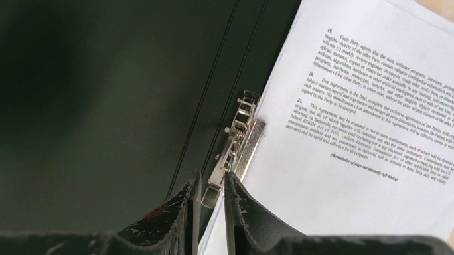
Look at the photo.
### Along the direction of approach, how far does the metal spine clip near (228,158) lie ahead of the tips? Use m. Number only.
0.053

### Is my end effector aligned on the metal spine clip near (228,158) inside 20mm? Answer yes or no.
No.

